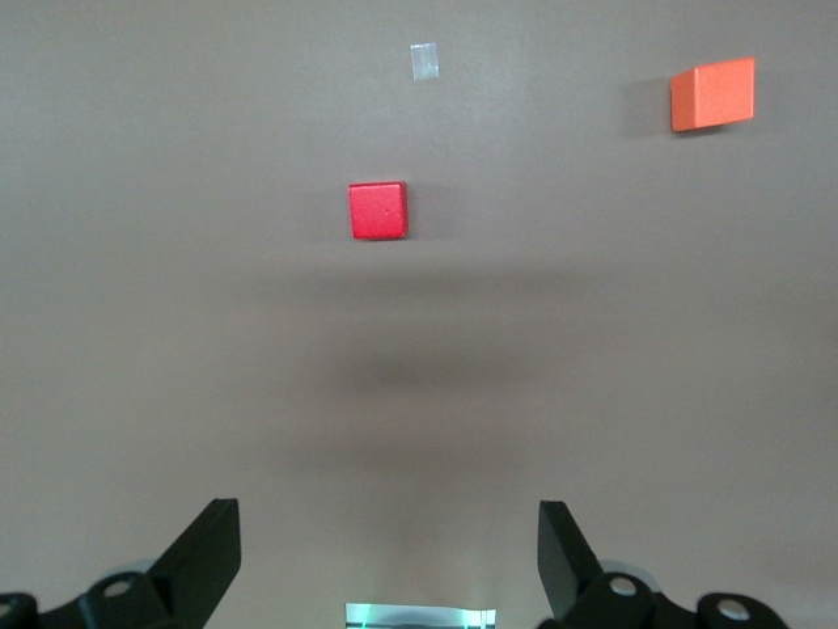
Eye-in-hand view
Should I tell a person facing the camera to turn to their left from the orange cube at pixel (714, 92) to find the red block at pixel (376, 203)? no
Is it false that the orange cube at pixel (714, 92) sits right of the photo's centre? no
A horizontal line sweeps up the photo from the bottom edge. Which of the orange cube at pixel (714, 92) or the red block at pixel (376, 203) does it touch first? the red block
